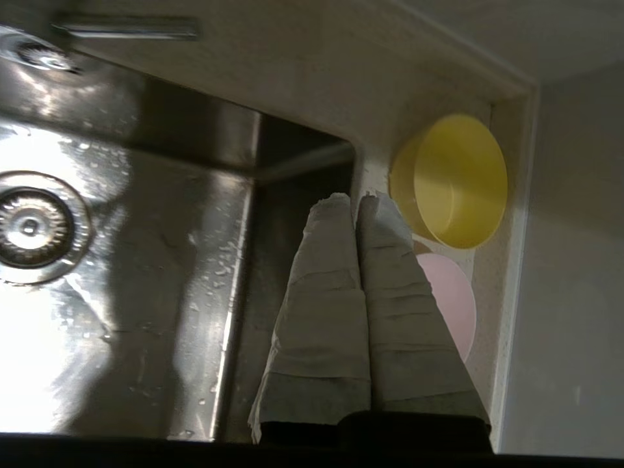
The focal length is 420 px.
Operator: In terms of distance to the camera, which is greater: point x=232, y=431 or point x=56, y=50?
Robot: Point x=232, y=431
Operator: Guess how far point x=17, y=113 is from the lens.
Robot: Around 0.408 m
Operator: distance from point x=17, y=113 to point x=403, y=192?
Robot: Around 0.383 m
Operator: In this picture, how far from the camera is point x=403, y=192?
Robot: Around 0.384 m
